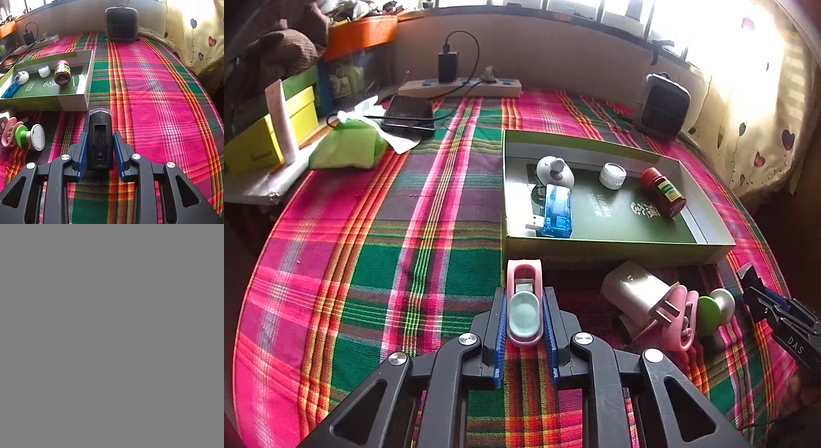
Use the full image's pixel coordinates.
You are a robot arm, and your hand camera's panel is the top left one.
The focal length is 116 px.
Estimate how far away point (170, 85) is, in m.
0.194
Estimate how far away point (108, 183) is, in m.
0.104
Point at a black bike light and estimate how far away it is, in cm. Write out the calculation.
Position in the image: (100, 141)
Opposite edges: (87, 138), (112, 138)
Span in the image = 112 − 87 = 25 px
True span ≈ 2.4 cm
Distance = focal length × true span ÷ span in the image = 116 × 2.4 ÷ 25 = 11.1 cm
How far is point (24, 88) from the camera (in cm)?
22.7
